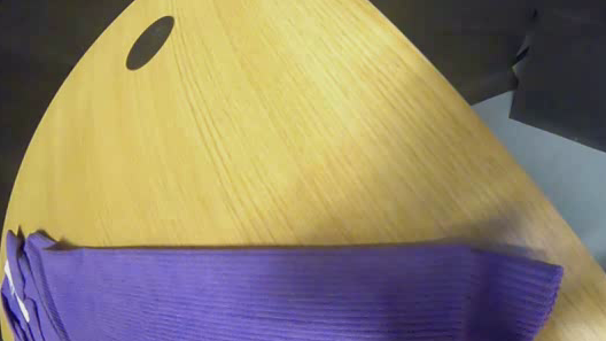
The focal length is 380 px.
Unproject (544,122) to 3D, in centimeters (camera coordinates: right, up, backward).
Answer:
(57.0, 15.4, -75.4)

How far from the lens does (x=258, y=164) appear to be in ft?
0.601

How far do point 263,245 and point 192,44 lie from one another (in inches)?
6.90

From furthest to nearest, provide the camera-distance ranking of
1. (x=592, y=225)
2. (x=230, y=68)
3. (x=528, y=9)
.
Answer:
(x=592, y=225) > (x=528, y=9) > (x=230, y=68)

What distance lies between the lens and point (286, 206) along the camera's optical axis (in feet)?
0.554

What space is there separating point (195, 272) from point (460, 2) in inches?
23.05

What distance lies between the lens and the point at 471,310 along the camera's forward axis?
11.8 centimetres

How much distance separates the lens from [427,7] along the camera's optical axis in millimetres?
547

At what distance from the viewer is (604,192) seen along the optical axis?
27.18 inches

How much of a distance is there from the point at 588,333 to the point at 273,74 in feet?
0.670

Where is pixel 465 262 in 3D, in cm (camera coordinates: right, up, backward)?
(5.9, -3.9, -12.3)

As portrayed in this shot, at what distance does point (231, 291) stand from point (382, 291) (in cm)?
7.9

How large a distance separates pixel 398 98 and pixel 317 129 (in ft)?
0.132

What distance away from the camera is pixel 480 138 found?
13.4 cm

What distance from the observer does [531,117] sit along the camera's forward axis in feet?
2.580

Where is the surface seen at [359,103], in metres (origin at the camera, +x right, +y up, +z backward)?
(0.024, 0.034, -0.165)

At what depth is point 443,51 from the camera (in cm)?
67.1

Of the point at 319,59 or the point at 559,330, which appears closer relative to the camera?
the point at 559,330

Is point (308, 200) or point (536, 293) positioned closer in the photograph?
point (536, 293)

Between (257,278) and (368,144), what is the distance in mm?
85

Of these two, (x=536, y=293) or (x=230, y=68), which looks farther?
(x=230, y=68)

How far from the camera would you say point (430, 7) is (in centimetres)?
54.5

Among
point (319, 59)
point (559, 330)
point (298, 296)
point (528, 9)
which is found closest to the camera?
point (559, 330)
